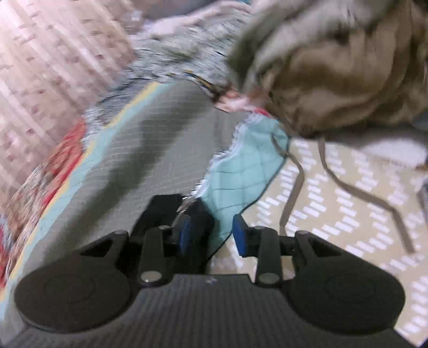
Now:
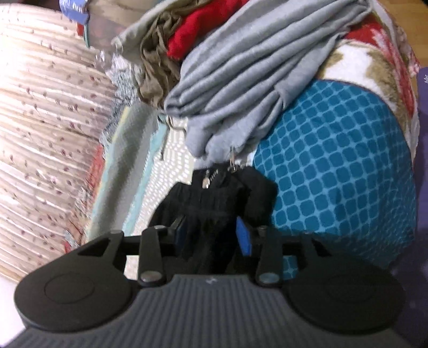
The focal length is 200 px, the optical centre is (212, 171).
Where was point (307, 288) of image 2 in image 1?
on the gripper
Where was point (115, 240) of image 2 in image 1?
on the gripper
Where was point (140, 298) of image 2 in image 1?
on the gripper
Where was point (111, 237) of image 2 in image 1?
on the gripper
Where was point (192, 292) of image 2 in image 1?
on the gripper
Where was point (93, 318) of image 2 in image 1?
on the gripper
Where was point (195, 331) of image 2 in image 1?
on the gripper
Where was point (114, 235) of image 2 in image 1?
on the gripper
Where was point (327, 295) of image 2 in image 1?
on the gripper
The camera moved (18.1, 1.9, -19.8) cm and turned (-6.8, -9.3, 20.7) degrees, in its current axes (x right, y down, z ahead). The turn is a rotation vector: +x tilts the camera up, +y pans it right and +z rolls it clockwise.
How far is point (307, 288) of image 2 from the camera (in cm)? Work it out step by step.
Match in image 1: it moves with the camera, so can't triangulate
Depth by eye ~ 4.7 cm
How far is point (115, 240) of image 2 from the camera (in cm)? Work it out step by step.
Match in image 1: it moves with the camera, so can't triangulate
Depth by eye ~ 7.6 cm
